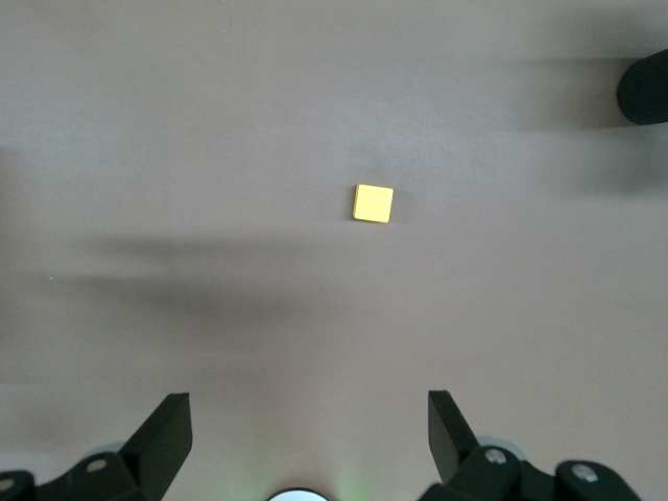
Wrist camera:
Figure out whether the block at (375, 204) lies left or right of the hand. Right
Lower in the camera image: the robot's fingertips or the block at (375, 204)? The robot's fingertips
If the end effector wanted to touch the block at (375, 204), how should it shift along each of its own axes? Right 7.0 cm, up 8.0 cm, forward 42.9 cm
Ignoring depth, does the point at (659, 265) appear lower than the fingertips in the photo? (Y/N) N
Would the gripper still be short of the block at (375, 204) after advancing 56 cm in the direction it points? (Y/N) N
